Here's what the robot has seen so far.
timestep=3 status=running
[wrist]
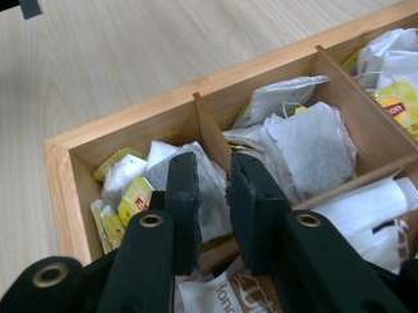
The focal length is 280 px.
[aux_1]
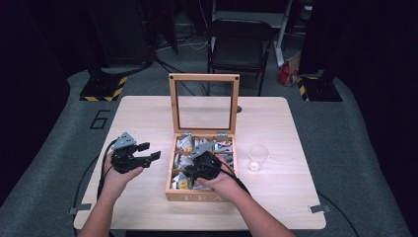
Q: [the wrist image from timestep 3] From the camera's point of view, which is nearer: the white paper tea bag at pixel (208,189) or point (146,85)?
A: the white paper tea bag at pixel (208,189)
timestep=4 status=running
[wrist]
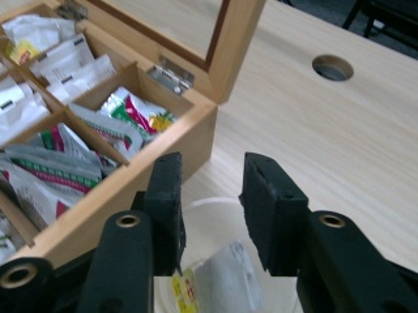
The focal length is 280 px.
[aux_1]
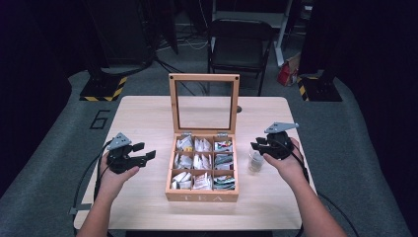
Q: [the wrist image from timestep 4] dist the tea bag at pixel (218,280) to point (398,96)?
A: about 30.5 cm
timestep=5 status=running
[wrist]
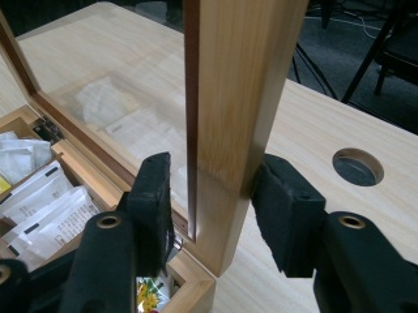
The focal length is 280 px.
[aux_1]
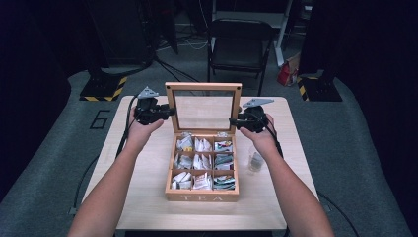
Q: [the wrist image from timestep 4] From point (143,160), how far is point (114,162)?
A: about 1.8 cm
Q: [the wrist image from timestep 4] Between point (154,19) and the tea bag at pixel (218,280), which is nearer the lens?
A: the tea bag at pixel (218,280)
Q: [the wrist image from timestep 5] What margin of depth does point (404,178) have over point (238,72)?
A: about 23.5 cm
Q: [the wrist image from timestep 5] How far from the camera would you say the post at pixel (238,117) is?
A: about 7.2 cm
